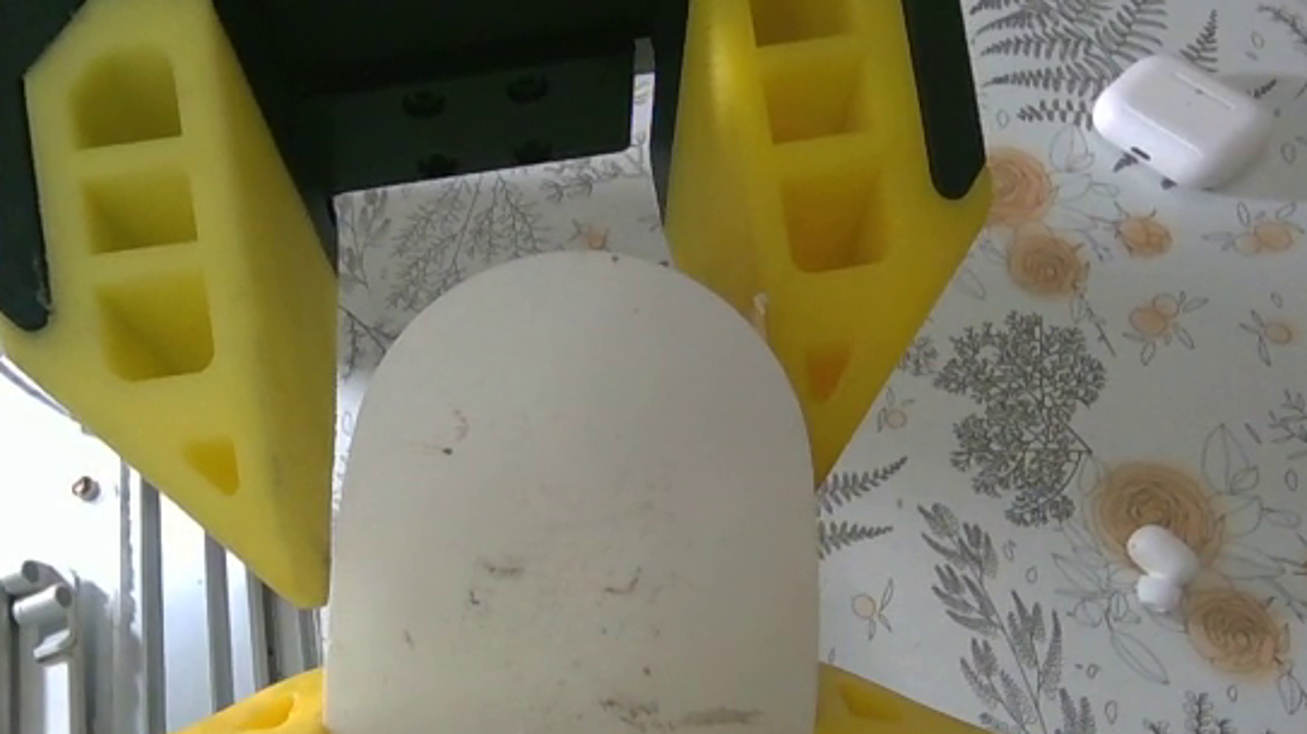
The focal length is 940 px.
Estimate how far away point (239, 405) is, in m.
0.09
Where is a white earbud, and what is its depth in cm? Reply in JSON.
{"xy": [1166, 564], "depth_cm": 30.6}
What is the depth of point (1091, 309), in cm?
36.3
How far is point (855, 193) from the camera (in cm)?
9.6
